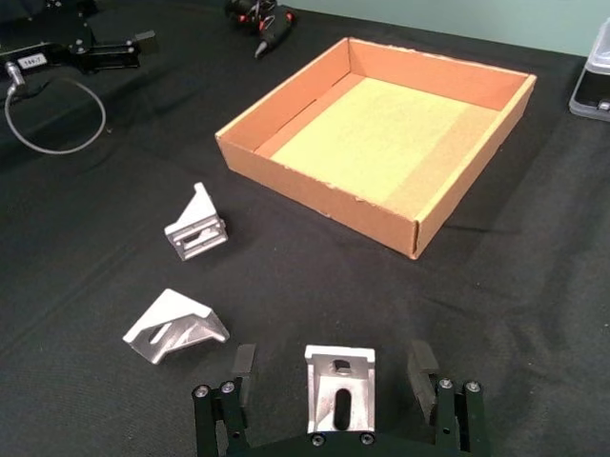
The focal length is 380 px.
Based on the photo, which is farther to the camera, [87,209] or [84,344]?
[87,209]

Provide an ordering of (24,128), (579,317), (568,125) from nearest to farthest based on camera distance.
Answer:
1. (579,317)
2. (568,125)
3. (24,128)

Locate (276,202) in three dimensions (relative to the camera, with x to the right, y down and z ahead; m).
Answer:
(-0.023, -0.023, 0.324)

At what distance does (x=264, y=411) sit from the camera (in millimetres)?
216

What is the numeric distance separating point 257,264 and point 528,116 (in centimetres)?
28.7

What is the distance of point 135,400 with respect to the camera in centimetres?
23.1

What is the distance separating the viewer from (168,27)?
2.054 feet

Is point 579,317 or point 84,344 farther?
point 84,344

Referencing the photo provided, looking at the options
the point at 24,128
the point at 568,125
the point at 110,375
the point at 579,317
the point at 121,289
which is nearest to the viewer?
the point at 579,317

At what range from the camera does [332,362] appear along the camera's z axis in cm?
20.0

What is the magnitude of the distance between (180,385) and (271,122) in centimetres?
25.3

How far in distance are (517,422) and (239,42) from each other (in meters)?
0.55

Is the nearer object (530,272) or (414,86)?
(530,272)

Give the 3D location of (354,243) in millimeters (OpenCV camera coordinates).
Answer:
(38, 11, 284)

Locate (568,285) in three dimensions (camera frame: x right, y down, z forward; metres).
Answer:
(0.169, 0.036, 0.238)

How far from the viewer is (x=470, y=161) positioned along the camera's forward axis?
0.866ft

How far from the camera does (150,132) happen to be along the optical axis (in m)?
0.42

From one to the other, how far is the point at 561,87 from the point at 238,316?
1.245ft

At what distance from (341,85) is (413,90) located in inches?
3.15

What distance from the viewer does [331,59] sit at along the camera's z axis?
40.8cm

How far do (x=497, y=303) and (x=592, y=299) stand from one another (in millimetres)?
56

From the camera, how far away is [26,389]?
0.25m

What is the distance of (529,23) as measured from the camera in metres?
0.44
